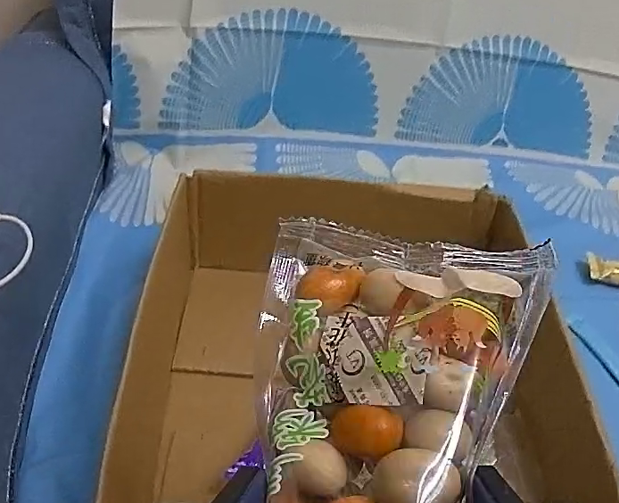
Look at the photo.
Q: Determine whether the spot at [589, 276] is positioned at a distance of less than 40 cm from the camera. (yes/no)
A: No
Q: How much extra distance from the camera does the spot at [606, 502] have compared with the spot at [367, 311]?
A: Approx. 15.8 cm
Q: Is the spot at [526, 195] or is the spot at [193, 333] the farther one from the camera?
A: The spot at [526, 195]
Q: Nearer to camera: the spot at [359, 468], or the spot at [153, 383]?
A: The spot at [359, 468]
